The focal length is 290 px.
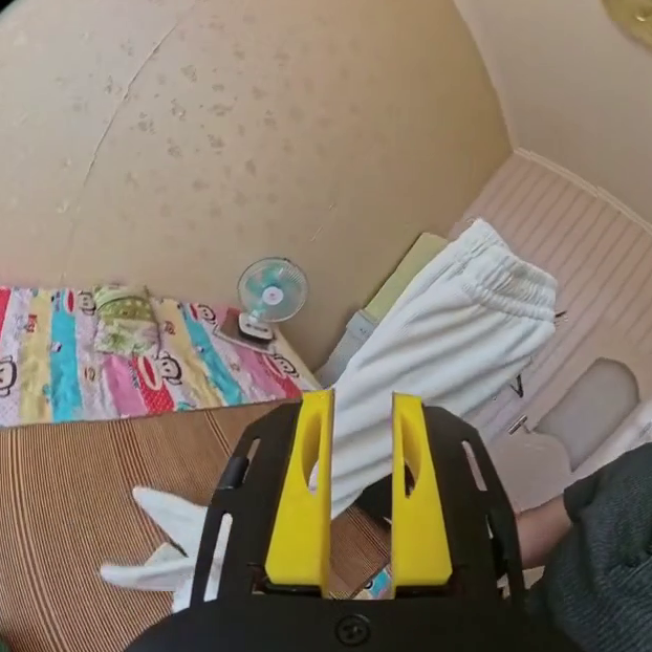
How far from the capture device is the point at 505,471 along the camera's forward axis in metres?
1.88

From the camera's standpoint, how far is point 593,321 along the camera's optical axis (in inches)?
66.29

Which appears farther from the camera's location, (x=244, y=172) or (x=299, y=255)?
(x=299, y=255)

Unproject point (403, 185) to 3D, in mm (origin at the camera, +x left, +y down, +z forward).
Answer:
(-478, -966, 1870)

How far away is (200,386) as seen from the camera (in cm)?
106.3

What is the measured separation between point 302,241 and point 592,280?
2.18 metres

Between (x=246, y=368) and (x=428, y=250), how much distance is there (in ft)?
5.56

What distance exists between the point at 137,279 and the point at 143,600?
4.170 ft

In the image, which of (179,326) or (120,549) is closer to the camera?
(120,549)

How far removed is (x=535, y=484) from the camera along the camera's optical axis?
67.55 inches

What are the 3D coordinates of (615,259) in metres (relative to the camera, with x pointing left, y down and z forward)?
(-2.228, -0.706, 1.630)

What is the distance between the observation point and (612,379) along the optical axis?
1523 mm

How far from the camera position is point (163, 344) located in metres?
1.14

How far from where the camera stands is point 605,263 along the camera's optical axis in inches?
66.18

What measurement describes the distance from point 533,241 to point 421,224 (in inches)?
37.41

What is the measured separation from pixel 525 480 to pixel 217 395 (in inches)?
91.27

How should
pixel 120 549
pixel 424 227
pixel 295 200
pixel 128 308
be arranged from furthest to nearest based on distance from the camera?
pixel 424 227 > pixel 295 200 > pixel 128 308 > pixel 120 549

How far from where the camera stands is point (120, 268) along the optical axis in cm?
117.9

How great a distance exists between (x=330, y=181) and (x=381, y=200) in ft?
1.41

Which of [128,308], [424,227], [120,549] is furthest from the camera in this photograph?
[424,227]

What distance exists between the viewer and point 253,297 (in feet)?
4.86

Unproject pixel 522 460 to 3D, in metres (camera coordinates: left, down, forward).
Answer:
(-1.555, 1.004, 1.821)

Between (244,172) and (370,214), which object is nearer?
(244,172)
